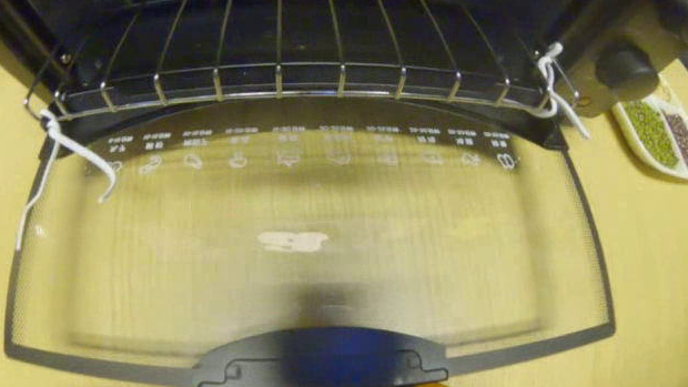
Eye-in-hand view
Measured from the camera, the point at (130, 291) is 5.4 inches away.
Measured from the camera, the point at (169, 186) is 6.3 inches away.
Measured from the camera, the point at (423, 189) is 6.9 inches away.
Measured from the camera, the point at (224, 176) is 6.5 inches away.
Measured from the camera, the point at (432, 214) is 6.7 inches away.
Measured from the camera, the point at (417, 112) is 7.5 inches away.
